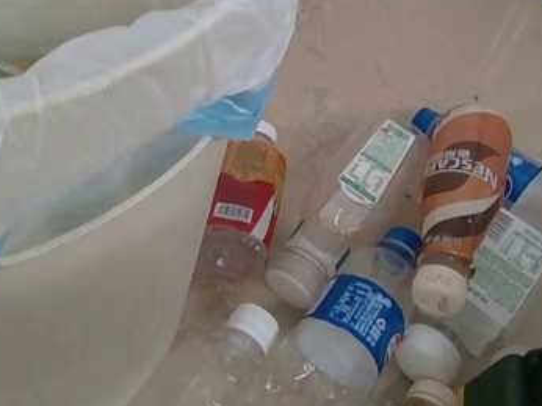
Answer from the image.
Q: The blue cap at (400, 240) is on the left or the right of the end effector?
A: right
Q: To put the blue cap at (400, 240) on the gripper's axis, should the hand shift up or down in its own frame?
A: down
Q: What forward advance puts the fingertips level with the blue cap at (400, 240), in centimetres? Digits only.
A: 28.2
